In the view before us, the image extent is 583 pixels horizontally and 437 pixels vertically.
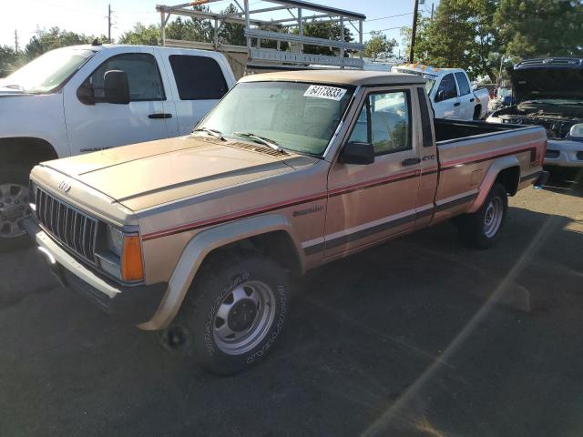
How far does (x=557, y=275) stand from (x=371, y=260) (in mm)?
1862

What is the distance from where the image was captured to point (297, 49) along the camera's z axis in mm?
10258

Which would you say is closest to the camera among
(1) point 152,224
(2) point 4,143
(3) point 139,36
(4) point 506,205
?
(1) point 152,224

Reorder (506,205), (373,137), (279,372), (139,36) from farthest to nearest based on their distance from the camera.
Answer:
(139,36), (506,205), (373,137), (279,372)

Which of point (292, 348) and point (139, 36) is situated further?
point (139, 36)

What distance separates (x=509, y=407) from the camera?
9.12ft

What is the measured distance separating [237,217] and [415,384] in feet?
5.16

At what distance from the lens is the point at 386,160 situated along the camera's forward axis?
12.1 ft

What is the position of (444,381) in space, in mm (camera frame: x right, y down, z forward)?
(997, 1063, 3020)

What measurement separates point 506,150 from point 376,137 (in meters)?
2.17

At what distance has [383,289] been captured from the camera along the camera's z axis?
4.30m

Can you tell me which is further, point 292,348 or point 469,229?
point 469,229

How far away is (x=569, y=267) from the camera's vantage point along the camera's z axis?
16.1 ft

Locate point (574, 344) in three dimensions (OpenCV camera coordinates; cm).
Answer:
(213, 95, 347)

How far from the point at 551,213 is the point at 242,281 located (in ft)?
18.9

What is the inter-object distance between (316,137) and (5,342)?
8.70ft

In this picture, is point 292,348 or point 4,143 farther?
point 4,143

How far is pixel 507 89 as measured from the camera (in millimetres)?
25719

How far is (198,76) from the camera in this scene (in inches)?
230

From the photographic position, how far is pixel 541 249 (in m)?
5.37

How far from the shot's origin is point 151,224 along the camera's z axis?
2.43 meters

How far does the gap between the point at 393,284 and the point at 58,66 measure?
4.28 m

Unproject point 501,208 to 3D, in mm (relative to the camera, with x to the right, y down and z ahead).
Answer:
(2466, -123, 5426)
